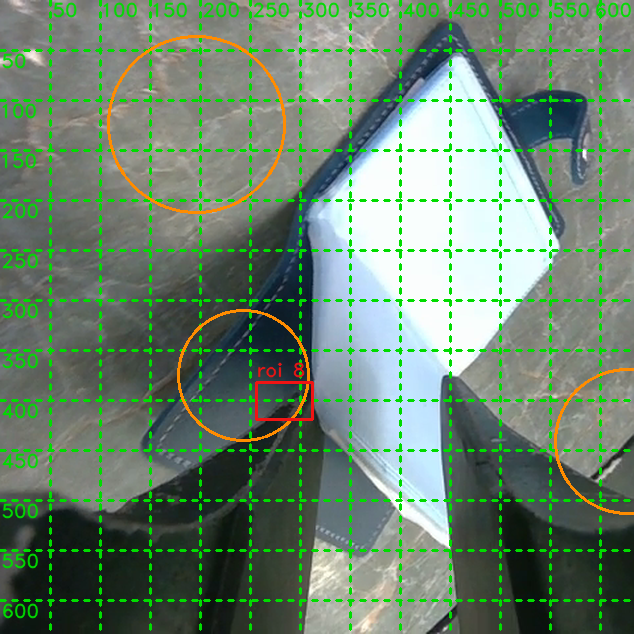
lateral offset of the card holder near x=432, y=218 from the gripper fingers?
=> Compared with the fingertips, the card holder near x=432, y=218 sits off to the side by 1.7 cm to the right.
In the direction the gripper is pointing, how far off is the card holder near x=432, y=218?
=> The approach depth from the fingertips to the card holder near x=432, y=218 is about 6.5 cm.
